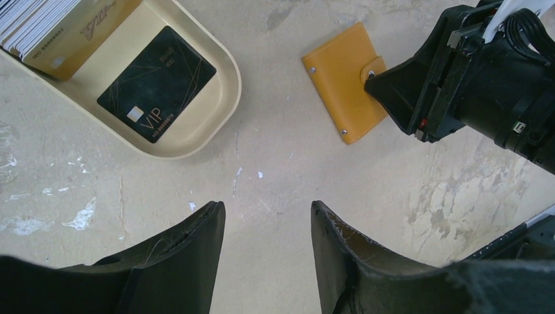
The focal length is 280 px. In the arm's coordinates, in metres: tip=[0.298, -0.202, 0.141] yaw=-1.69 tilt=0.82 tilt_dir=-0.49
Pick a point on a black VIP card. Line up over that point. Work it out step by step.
Black VIP card: at (166, 75)
Where the gripper would land: (224, 175)
Offset right in the image ~ -0.050 m
Offset up in the image ~ 0.089 m
Image right, in the arm's axes = (cos(yaw), sin(yaw)) = (cos(-1.69), sin(-1.69)) = (-0.119, -0.993)
Image up, in the arm's axes = (-sin(yaw), cos(yaw)) = (0.993, -0.119)
Move = offset right * image right + offset up * image up = -0.050 * (-0.119, -0.993) + 0.089 * (0.993, -0.119) = (0.094, 0.039) m
New position = tip + move = (0.298, -0.202) + (0.094, 0.039) = (0.392, -0.163) m
Length of the move = sqrt(0.094**2 + 0.039**2) = 0.102 m
Lined up before the move (within 0.02 m)? 0.102 >= 0.02, so no
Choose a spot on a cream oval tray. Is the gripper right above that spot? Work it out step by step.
Cream oval tray: at (156, 14)
Where the gripper would land: (224, 175)
Offset right in the image ~ -0.057 m
Offset up in the image ~ 0.136 m
Image right, in the arm's axes = (cos(yaw), sin(yaw)) = (cos(-1.69), sin(-1.69)) = (-0.119, -0.993)
Image up, in the arm's axes = (-sin(yaw), cos(yaw)) = (0.993, -0.119)
Move = offset right * image right + offset up * image up = -0.057 * (-0.119, -0.993) + 0.136 * (0.993, -0.119) = (0.142, 0.040) m
New position = tip + move = (0.298, -0.202) + (0.142, 0.040) = (0.440, -0.162) m
Length of the move = sqrt(0.142**2 + 0.040**2) = 0.148 m
Lined up (within 0.02 m)? 0.148 >= 0.02, so no
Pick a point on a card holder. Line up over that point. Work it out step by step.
Card holder: at (341, 61)
Where the gripper would land: (224, 175)
Offset right in the image ~ 0.115 m
Offset up in the image ~ 0.113 m
Image right, in the arm's axes = (cos(yaw), sin(yaw)) = (cos(-1.69), sin(-1.69)) = (-0.119, -0.993)
Image up, in the arm's axes = (-sin(yaw), cos(yaw)) = (0.993, -0.119)
Move = offset right * image right + offset up * image up = 0.115 * (-0.119, -0.993) + 0.113 * (0.993, -0.119) = (0.099, -0.128) m
New position = tip + move = (0.298, -0.202) + (0.099, -0.128) = (0.397, -0.330) m
Length of the move = sqrt(0.099**2 + (-0.128)**2) = 0.162 m
Lined up before the move (within 0.02 m)? 0.162 >= 0.02, so no
